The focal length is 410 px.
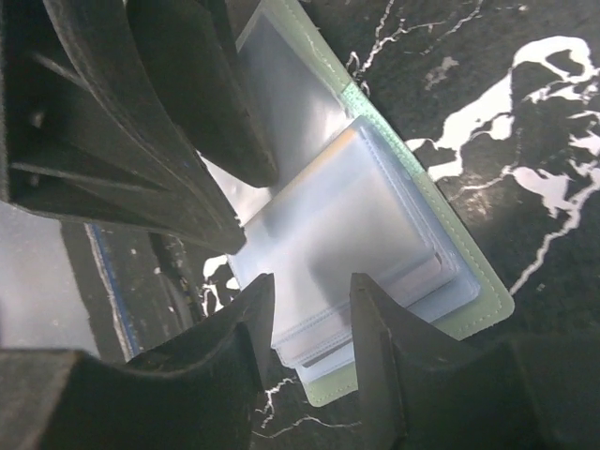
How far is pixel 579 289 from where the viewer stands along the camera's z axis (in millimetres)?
121

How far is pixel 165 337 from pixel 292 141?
0.577 feet

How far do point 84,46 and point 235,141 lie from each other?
0.09 m

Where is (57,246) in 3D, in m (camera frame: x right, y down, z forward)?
(-0.213, 0.019, 0.364)

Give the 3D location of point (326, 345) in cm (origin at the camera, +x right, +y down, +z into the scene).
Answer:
(1.1, 5.1, 17.0)

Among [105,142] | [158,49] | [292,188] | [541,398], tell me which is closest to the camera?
[541,398]

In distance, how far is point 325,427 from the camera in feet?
0.64

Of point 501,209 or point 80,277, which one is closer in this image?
point 501,209

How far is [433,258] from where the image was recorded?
0.14 metres

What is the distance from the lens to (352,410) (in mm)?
182

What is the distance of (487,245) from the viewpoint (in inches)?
5.41

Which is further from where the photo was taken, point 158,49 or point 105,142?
point 158,49

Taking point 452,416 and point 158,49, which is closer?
point 452,416

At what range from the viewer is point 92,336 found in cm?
34.5

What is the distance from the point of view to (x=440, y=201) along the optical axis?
0.14 m

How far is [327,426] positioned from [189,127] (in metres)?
0.15

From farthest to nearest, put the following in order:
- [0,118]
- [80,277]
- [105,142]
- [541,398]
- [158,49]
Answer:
[80,277]
[158,49]
[105,142]
[0,118]
[541,398]

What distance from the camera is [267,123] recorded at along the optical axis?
0.19 meters

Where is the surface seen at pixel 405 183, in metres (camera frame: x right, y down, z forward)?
(0.038, -0.015, 0.146)

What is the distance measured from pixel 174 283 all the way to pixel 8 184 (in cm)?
15.0

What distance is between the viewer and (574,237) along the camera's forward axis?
121 millimetres

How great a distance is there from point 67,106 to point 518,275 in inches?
5.86

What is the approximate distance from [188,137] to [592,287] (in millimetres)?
158
